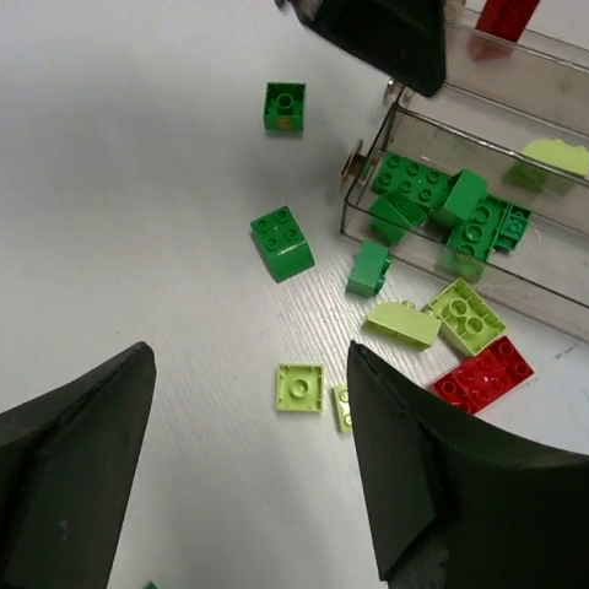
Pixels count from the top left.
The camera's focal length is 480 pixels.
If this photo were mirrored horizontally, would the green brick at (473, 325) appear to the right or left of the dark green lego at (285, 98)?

left

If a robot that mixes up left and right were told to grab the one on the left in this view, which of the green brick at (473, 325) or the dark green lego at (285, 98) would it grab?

the green brick

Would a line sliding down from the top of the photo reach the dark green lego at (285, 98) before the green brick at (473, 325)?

yes

